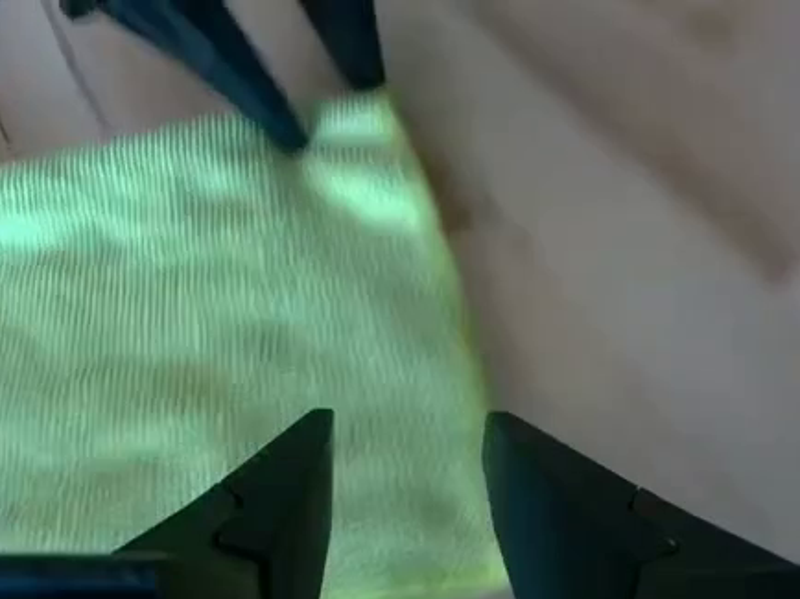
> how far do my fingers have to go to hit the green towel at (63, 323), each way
9.9 cm left, 0.0 cm up and 6.8 cm forward, relative to the hand.
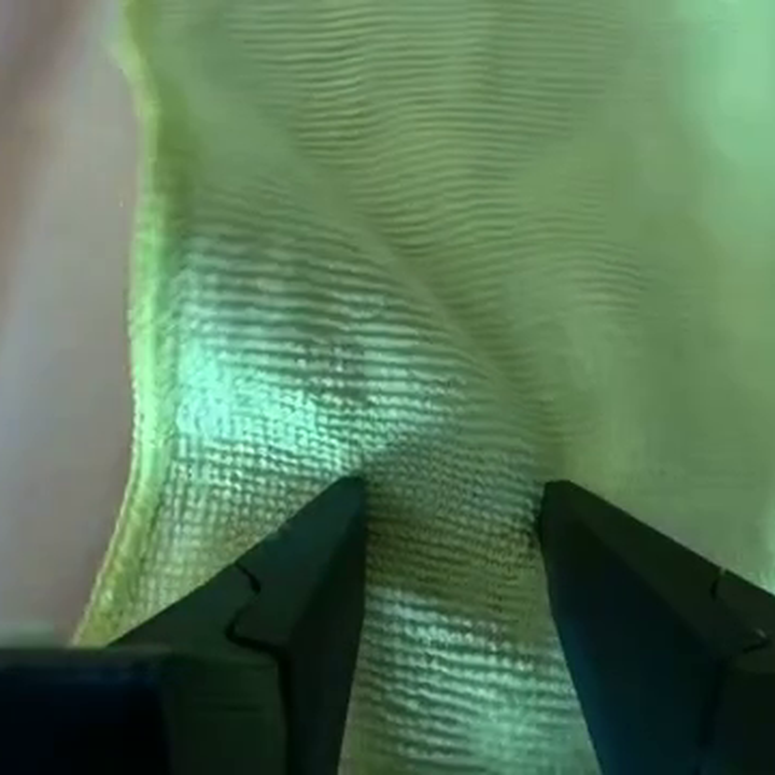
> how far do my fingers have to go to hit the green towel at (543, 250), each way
1.4 cm right, 3.7 cm up and 2.6 cm forward, relative to the hand.
